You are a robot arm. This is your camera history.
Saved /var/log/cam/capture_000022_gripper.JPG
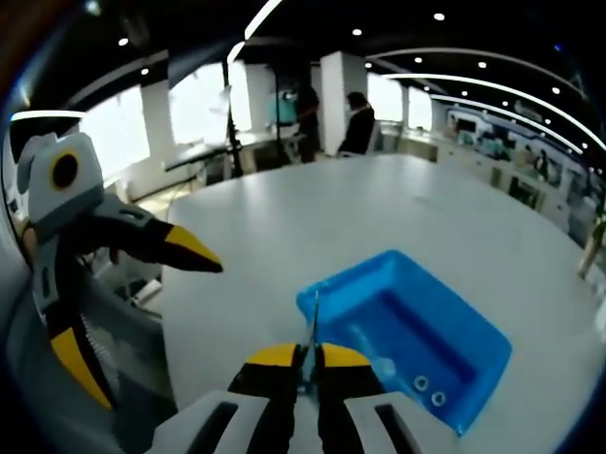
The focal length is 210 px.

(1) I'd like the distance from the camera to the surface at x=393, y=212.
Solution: approximately 40 centimetres
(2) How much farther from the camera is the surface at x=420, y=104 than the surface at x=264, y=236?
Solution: approximately 407 centimetres
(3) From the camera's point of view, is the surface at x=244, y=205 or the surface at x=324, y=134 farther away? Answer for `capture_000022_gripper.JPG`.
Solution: the surface at x=324, y=134
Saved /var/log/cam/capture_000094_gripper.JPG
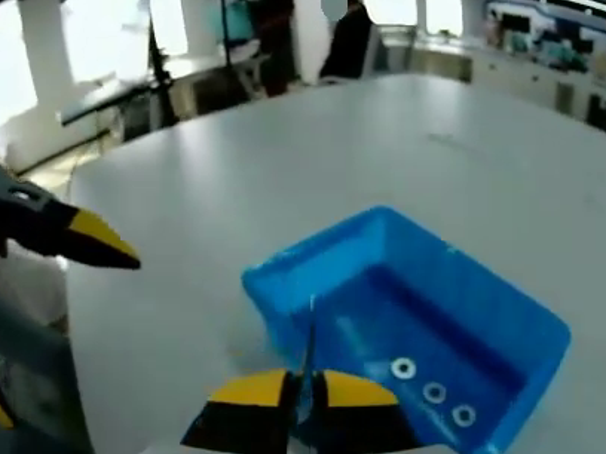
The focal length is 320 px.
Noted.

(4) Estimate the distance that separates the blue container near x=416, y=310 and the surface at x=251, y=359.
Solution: approximately 12 centimetres
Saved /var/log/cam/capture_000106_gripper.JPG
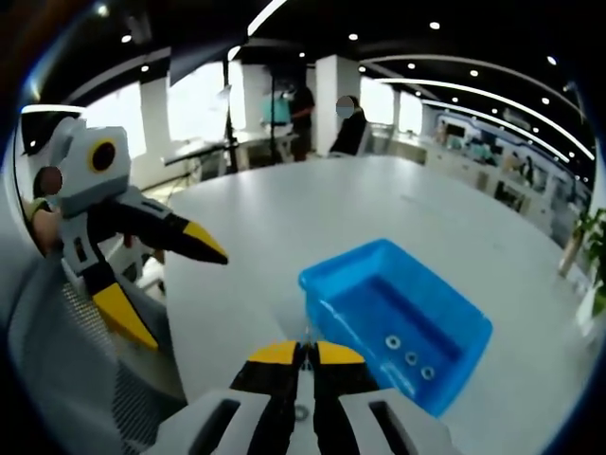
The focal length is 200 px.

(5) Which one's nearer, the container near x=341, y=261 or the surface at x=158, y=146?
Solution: the container near x=341, y=261
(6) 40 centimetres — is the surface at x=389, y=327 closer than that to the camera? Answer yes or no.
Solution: yes
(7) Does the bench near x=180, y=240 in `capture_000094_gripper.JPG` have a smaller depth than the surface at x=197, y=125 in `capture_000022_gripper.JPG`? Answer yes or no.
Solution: yes
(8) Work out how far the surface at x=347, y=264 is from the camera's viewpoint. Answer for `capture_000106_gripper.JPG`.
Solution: approximately 21 centimetres
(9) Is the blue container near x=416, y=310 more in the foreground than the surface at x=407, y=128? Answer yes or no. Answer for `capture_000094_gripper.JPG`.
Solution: yes
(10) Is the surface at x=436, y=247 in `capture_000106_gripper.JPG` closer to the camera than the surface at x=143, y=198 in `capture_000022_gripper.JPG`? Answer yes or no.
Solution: yes
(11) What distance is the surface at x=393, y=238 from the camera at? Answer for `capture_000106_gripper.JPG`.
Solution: approximately 33 centimetres
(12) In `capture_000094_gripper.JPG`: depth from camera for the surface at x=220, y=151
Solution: approximately 50 centimetres
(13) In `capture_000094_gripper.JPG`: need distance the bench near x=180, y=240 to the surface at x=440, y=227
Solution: approximately 26 centimetres
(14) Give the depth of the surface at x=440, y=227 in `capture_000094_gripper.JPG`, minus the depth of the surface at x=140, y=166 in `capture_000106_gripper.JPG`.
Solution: -251 centimetres
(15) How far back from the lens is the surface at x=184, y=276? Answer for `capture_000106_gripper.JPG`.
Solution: approximately 25 centimetres
